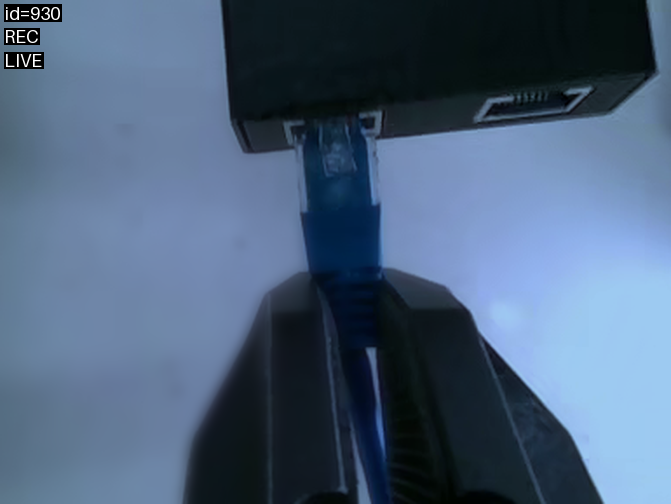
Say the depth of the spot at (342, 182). 9.3 cm from the camera.
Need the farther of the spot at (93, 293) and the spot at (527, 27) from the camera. Probably the spot at (93, 293).
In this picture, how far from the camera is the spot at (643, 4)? Looks like 8.6 cm.
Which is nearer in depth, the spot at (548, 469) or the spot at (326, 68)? Going with the spot at (548, 469).
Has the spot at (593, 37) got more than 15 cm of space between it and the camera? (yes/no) no
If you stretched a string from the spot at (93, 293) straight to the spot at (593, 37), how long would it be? About 8.9 cm.
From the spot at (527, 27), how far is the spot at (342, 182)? Somewhere around 2.9 cm.
